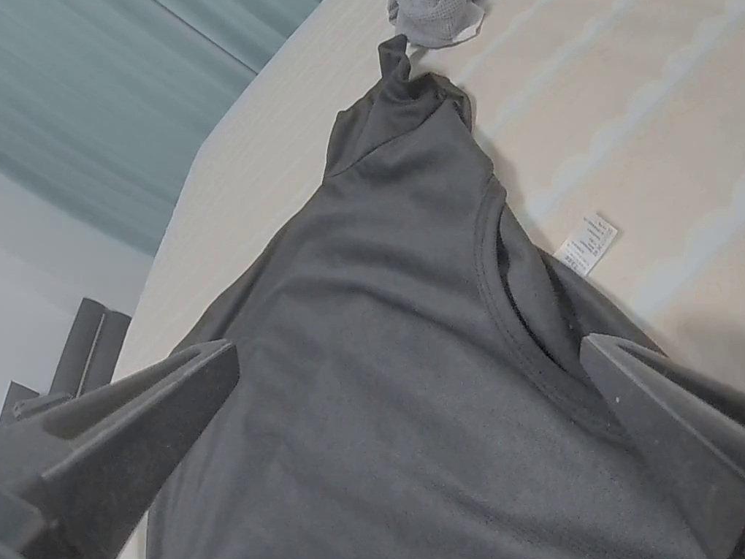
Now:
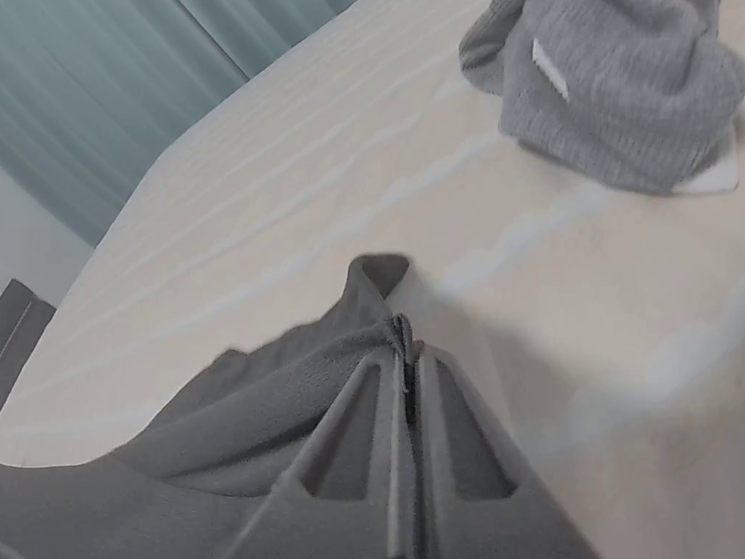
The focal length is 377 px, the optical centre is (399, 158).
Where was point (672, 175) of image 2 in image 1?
[448, 36]
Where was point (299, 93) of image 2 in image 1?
[305, 63]
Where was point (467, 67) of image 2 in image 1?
[391, 18]
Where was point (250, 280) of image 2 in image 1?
[301, 154]
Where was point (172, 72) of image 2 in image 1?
[190, 82]
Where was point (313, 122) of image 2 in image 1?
[319, 75]
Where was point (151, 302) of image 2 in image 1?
[239, 204]
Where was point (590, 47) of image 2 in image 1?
out of view
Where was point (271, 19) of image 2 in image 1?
[265, 19]
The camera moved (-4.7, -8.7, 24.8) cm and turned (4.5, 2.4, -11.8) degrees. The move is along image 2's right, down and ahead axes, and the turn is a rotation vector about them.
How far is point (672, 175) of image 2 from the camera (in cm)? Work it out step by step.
Same point in image 1: (448, 36)
Lens distortion: too large to triangulate
Depth by eye ≈ 11.8 cm
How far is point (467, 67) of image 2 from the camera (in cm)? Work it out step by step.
Same point in image 1: (391, 18)
Lens distortion: small
Corrected for the turn = (391, 18) rotated by (-4.5, -2.4, 11.8) degrees = (401, 50)
Shift in x = 401 - 467 = -66 px
Pixels from centre = 401 - 399 = 2 px
Depth = (focal length · move right - pixels from centre · move ahead) / shift = (377 · (-4.7) - 2 · 24.8) / (-66) = (-1771.9 - 49.6) / (-66) = -1821.5 / (-66) = 27.6 cm
